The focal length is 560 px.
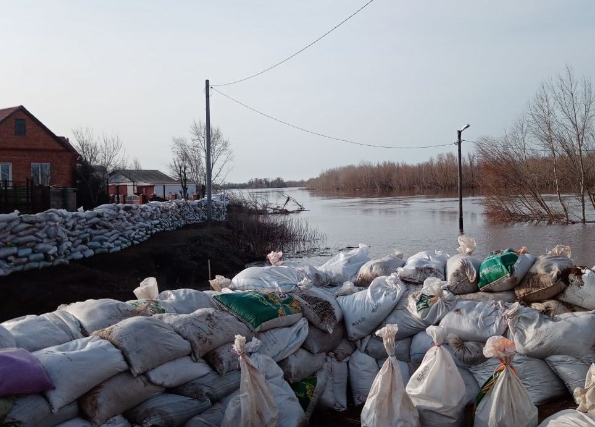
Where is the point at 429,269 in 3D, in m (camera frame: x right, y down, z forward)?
(1.12, 0.47, 4.73)

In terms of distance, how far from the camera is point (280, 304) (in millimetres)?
3829

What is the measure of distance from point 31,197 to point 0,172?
8.17 metres

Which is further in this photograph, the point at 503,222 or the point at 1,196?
the point at 503,222

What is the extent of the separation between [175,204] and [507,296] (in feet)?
50.6

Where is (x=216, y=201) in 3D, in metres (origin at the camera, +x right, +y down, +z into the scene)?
(-3.36, -0.52, 23.56)

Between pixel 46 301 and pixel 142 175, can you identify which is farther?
pixel 142 175

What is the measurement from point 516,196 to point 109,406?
24.3 metres

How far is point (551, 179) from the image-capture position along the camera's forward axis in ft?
78.6

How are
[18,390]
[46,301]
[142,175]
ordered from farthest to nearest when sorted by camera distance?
[142,175] → [46,301] → [18,390]

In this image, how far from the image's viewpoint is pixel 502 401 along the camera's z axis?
2936 millimetres

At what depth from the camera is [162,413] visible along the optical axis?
9.84ft

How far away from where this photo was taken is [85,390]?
2.81 meters

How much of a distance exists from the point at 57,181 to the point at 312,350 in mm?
23194

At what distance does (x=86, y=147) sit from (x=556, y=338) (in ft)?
115

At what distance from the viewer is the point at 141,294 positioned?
413cm

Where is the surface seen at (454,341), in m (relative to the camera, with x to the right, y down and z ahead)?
(1.03, 0.84, 3.69)

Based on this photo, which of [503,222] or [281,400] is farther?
[503,222]

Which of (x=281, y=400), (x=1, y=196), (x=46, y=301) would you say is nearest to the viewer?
(x=281, y=400)

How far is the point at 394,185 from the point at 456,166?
8.80 meters

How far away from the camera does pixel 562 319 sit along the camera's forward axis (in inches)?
140

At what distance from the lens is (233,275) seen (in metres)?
13.6

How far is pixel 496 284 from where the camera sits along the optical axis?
4.13 metres
